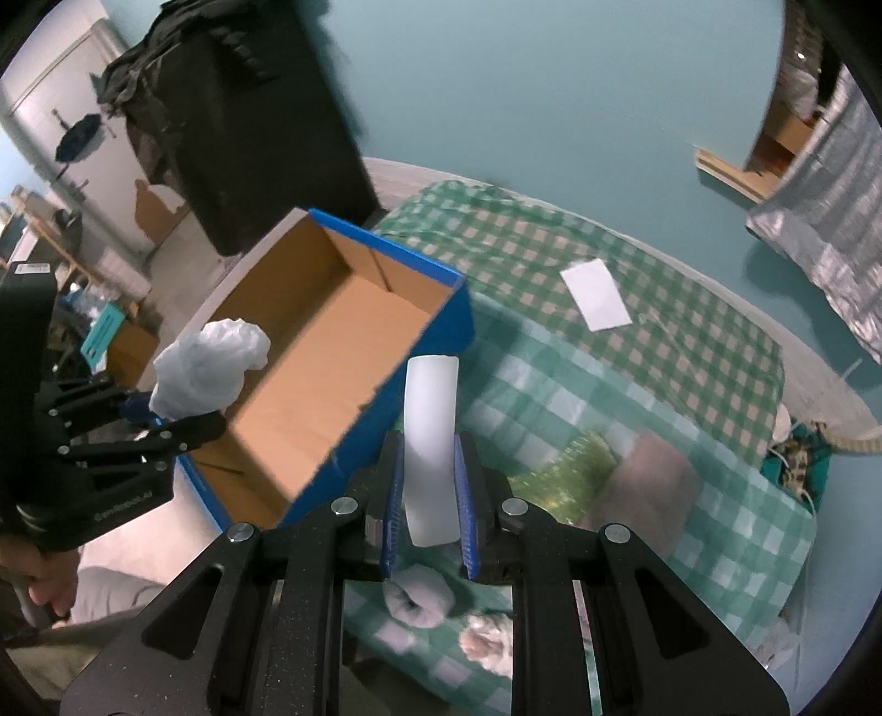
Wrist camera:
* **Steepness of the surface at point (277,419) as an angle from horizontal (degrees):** 1 deg
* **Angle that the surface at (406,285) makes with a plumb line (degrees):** 0 deg
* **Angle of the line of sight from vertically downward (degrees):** 26 deg
